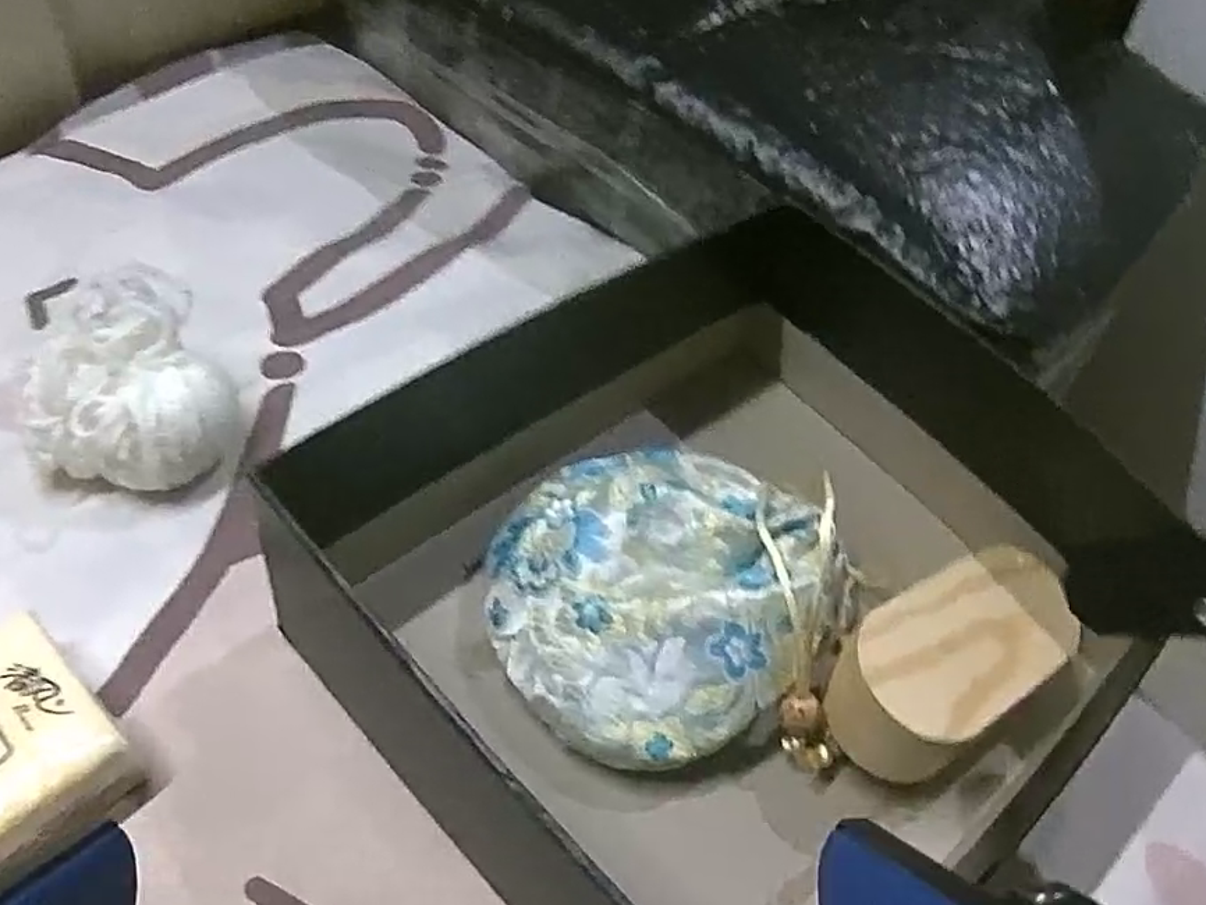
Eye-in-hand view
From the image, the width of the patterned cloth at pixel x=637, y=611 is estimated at 0.09 m.
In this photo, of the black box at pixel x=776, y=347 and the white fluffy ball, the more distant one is the black box.
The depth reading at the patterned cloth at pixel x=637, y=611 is 0.26 m.
